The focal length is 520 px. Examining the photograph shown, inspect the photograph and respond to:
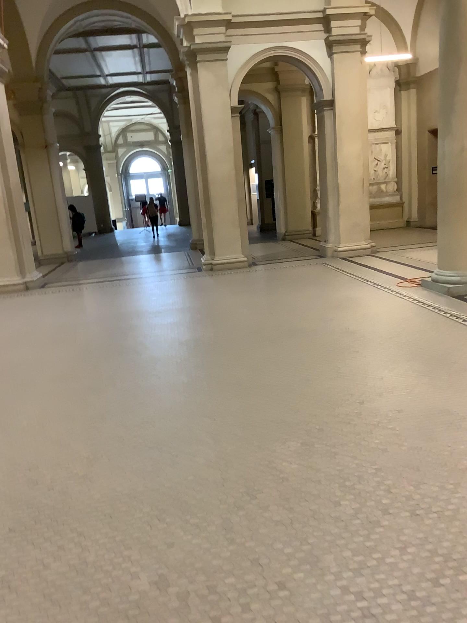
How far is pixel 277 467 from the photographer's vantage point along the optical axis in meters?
2.90

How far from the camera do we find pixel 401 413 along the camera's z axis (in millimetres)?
3453

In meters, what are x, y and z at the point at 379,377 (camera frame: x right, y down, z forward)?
(1.16, 0.57, 4.10)

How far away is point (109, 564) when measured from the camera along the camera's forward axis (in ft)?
7.40

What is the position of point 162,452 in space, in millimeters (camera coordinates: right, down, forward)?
(-426, 908, 3180)

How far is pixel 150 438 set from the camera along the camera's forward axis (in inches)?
133

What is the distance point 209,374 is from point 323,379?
0.98 m

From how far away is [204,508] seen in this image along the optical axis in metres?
2.58

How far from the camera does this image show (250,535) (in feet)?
7.73

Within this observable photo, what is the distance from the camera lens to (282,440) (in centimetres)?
320

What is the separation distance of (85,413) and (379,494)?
2.23m

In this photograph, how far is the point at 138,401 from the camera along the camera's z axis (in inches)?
158

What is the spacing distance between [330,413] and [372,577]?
4.94ft

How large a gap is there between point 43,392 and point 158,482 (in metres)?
1.91

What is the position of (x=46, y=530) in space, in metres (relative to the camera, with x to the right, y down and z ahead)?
(-0.91, 1.10, 2.53)

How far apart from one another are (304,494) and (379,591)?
69cm

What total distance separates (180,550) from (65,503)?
2.56ft

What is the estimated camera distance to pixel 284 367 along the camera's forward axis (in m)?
4.49
